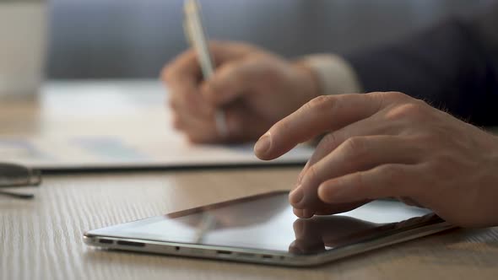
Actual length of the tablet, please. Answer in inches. Approx. 9.4 inches.
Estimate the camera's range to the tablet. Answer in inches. Approx. 31.8 inches.
